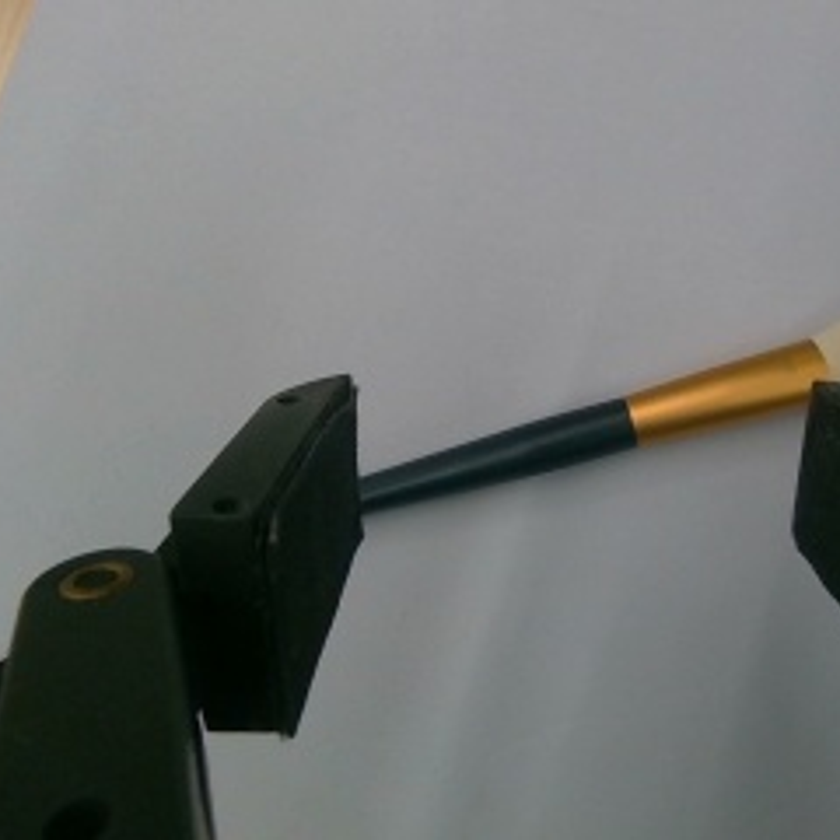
**Of two statements, 'the gold ferrule is left of the centre' and 'the gold ferrule is right of the centre', which is false, the first or the second?**
the first

**If someone blew on the gold ferrule from the side facing the middle of the photo, which way would it drift in the image, right or left?**
right

